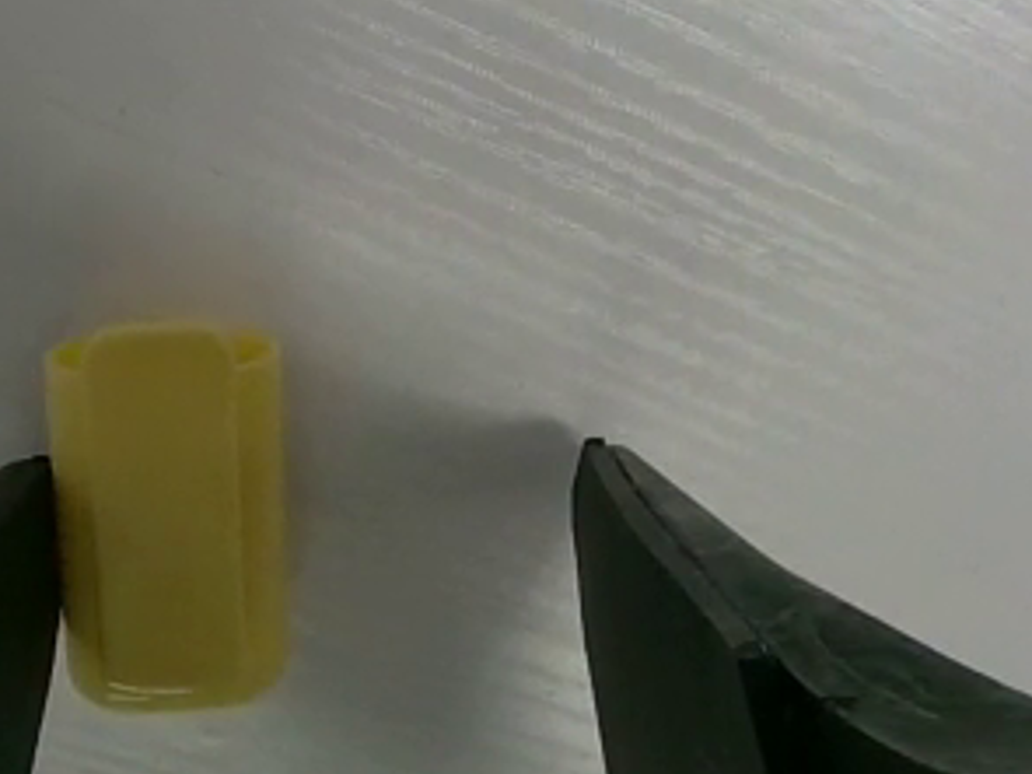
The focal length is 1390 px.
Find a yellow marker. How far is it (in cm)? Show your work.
Position in the image: (162, 408)
Endpoints: (164, 323), (171, 705)
Span in pixels = sqrt((171 - 164)^2 + (705 - 323)^2) = 382 px
Actual span: about 4.1 cm
Distance = focal length * actual span / span in pixels = 1390 * 4.1 / 382 = 14.9 cm
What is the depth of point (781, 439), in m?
0.16
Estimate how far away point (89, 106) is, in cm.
14.0
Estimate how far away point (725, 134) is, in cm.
14.6
